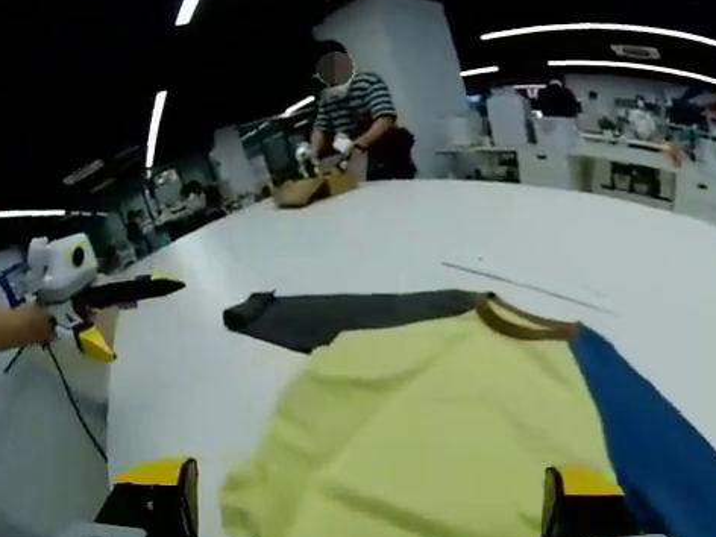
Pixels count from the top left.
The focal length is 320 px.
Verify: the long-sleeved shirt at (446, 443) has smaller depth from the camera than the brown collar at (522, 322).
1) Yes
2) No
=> 1
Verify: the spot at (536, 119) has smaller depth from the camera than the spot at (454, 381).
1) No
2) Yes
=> 1
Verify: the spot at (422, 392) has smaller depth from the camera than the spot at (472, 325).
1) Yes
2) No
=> 1
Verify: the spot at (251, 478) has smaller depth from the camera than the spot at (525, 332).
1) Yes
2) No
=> 1
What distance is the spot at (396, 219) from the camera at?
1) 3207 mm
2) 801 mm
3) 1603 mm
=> 2
